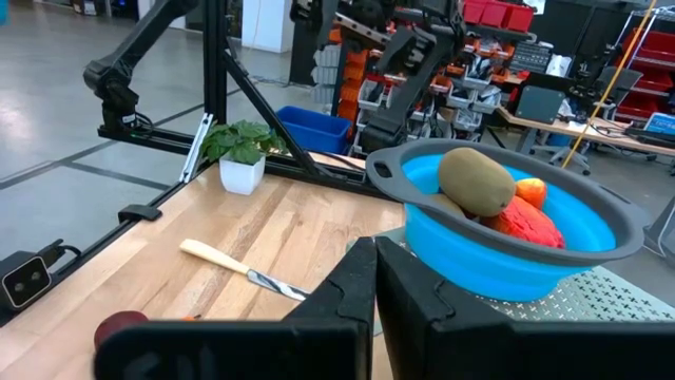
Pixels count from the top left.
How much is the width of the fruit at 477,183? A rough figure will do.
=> A grasp on the fruit at 477,183 requires a jaw opening of about 7 cm.
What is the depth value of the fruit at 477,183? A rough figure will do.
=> The fruit at 477,183 is at a depth of 29 cm.
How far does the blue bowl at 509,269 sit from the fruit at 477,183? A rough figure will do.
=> The real-world distance between the fruit at 477,183 and the blue bowl at 509,269 is approximately 8 cm.
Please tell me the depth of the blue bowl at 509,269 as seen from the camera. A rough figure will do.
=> The distance from the camera to the blue bowl at 509,269 is 24 cm.
